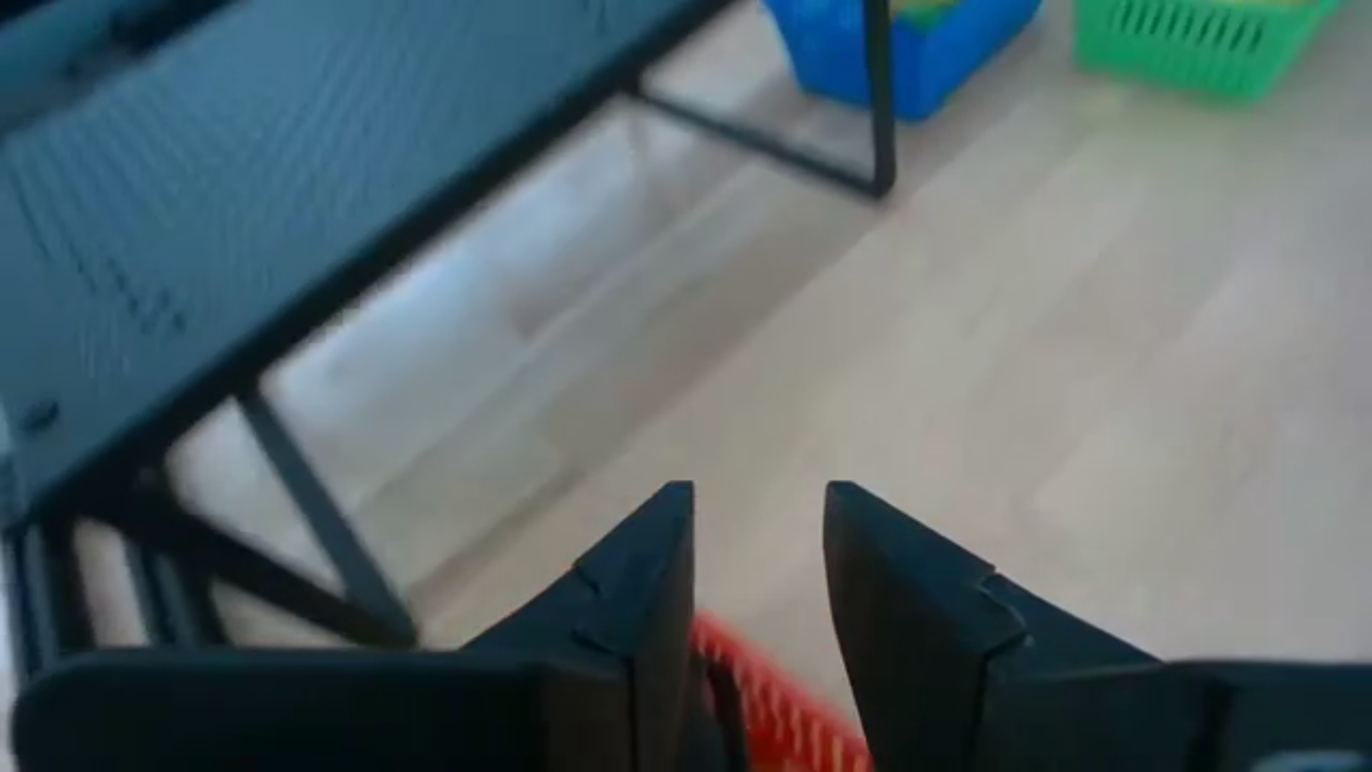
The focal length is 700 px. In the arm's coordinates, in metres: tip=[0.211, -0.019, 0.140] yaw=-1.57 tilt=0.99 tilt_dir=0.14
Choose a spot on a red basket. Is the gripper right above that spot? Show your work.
Red basket: at (802, 738)
Going straight down, the gripper lands at: (805, 676)
Gap right in the picture ≈ -0.003 m
Gap up in the picture ≈ -0.013 m
Picture right, in the arm's axes = (cos(yaw), sin(yaw)) = (cos(-1.57), sin(-1.57)) = (0.001, -1.000)
Picture up, in the arm's axes = (-sin(yaw), cos(yaw)) = (1.000, 0.001)
Move = gap right × picture right + gap up × picture up = -0.003 × (0.001, -1.000) + (-0.013) × (1.000, 0.001) = (-0.013, 0.003) m
Goal = tip + move = (0.211, -0.019) + (-0.013, 0.003) = (0.198, -0.016) m
Length of the move = √((-0.013)² + 0.003²) = 0.013 m
Lined up (within 0.02 m)? 0.013 < 0.02, so yes
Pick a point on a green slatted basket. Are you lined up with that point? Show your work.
Green slatted basket: at (1216, 46)
Going straight down, the gripper lands at: (805, 676)
Gap right in the picture ≈ 0.217 m
Gap up in the picture ≈ 0.274 m
Picture right, in the arm's axes = (cos(yaw), sin(yaw)) = (cos(-1.57), sin(-1.57)) = (0.001, -1.000)
Picture up, in the arm's axes = (-sin(yaw), cos(yaw)) = (1.000, 0.001)
Move = gap right × picture right + gap up × picture up = 0.217 × (0.001, -1.000) + 0.274 × (1.000, 0.001) = (0.274, -0.217) m
Goal = tip + move = (0.211, -0.019) + (0.274, -0.217) = (0.485, -0.236) m
Length of the move = √(0.274² + (-0.217)²) = 0.350 m
Lined up (within 0.02 m)? 0.350 ≥ 0.02, so no
